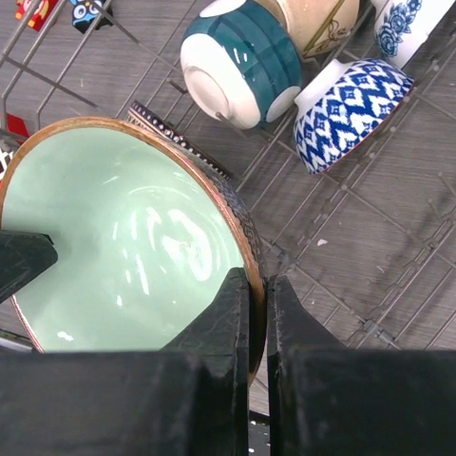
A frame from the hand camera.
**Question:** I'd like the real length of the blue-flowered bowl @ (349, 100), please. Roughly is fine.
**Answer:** About 9 centimetres

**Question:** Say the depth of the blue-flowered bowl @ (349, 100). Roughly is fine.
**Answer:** About 31 centimetres

